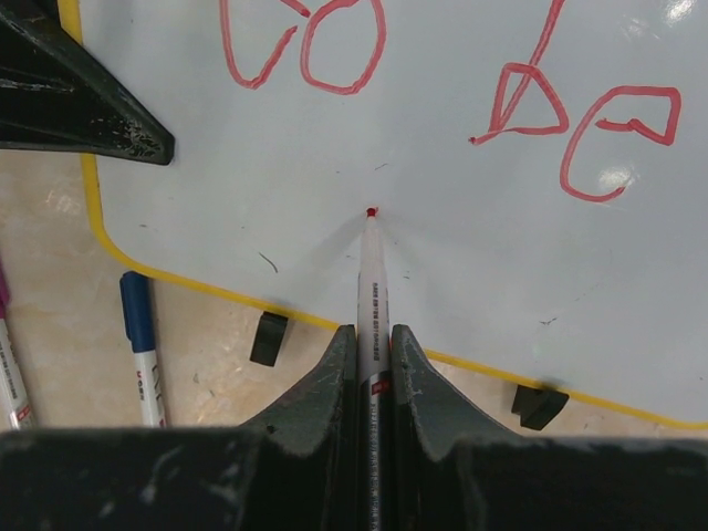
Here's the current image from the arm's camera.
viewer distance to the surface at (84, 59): 164 mm
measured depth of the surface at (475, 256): 200 mm
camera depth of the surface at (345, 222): 199 mm
